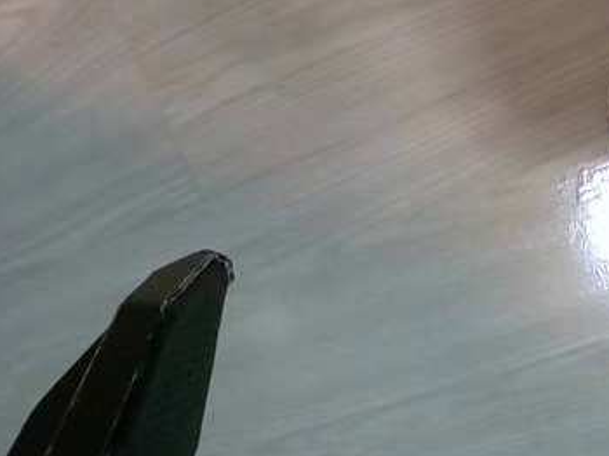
(1) For pixel (383, 357) and the pale wooden floor @ (314, 96), how much farther from the camera is the first?
Solution: 0.088 m
(2) How far is pixel (249, 181) from where the picture was taken?
Solution: 0.565 m
(3) Depth reading at pixel (225, 207)?
Solution: 0.580 m
(4) What is the depth value of pixel (507, 399)?
Solution: 0.598 m
(5) depth from camera for pixel (542, 272)
Solution: 0.543 m
(6) please estimate depth for pixel (7, 42)
Solution: 0.566 m
(7) Need depth of pixel (167, 100) from the camera.
Solution: 0.551 m
(8) How far is pixel (167, 100) away from the pale wooden floor @ (314, 96)?
Solution: 0.115 m
